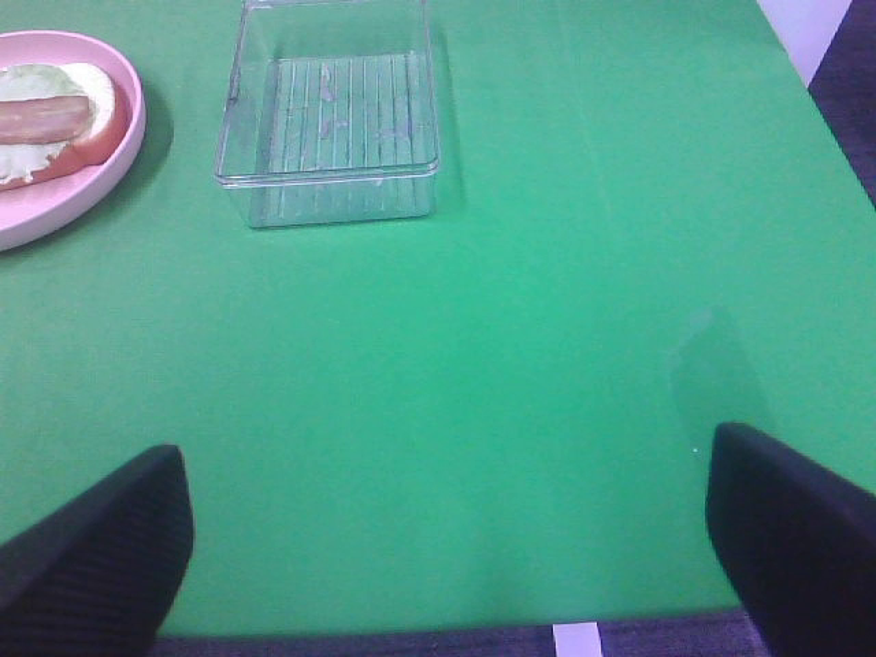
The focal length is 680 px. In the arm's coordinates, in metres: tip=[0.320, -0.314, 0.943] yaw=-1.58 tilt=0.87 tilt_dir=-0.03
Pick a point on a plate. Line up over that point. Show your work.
Plate: at (34, 211)
Going straight down, the gripper lands at: (415, 608)
Offset right in the picture ≈ -0.241 m
Offset up in the picture ≈ 0.234 m
Picture right, in the arm's axes = (cos(yaw), sin(yaw)) = (cos(-1.58), sin(-1.58)) = (-0.009, -1.000)
Picture up, in the arm's axes = (-sin(yaw), cos(yaw)) = (1.000, -0.009)
Move = offset right * picture right + offset up * picture up = -0.241 * (-0.009, -1.000) + 0.234 * (1.000, -0.009) = (0.236, 0.239) m
Target = tip + move = (0.320, -0.314) + (0.236, 0.239) = (0.556, -0.075) m
Distance to move = sqrt(0.236^2 + 0.239^2) = 0.336 m
Lined up before moving (within 0.02 m)? 0.336 >= 0.02, so no
